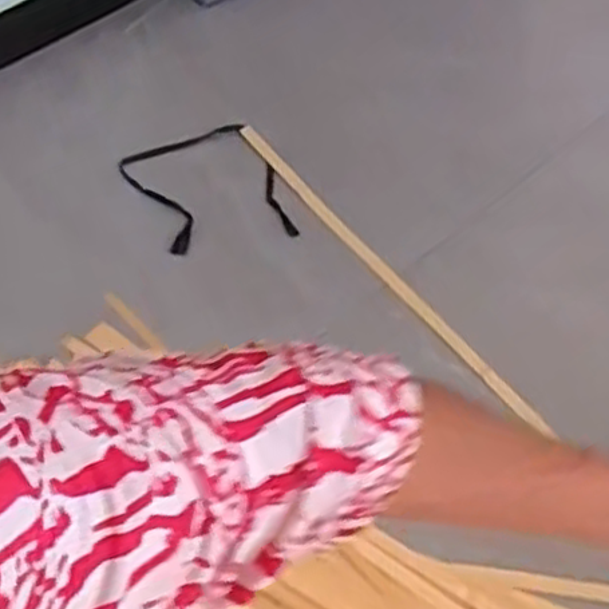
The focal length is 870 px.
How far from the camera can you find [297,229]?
122.6cm

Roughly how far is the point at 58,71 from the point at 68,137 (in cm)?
15.4

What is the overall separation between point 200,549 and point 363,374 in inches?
4.08

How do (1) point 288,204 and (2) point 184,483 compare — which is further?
(1) point 288,204

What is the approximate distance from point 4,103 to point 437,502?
1.158 meters

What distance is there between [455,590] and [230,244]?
558 mm

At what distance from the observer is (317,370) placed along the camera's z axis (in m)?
0.338

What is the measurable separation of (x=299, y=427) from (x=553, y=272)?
95.6 centimetres

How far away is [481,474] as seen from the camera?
401mm

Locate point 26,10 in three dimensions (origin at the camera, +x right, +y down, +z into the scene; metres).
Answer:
(-0.557, -0.590, 1.682)

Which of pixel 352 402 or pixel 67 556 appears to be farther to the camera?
pixel 352 402

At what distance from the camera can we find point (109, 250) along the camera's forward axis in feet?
3.999

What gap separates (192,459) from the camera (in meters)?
0.273

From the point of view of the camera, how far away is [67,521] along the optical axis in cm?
22.1

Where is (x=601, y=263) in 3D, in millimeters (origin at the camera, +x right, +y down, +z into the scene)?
(397, -56, 1210)

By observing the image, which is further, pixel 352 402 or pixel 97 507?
pixel 352 402

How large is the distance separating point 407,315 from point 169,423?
890mm

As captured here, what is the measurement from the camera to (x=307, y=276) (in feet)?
3.851

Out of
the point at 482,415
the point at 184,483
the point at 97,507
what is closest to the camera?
the point at 97,507

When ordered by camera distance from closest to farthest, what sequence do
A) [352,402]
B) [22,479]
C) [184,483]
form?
[22,479], [184,483], [352,402]

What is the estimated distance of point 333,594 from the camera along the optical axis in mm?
831

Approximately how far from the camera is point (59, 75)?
1.417 metres

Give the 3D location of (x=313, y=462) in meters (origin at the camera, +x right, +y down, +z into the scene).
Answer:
(0.003, 0.058, 0.323)
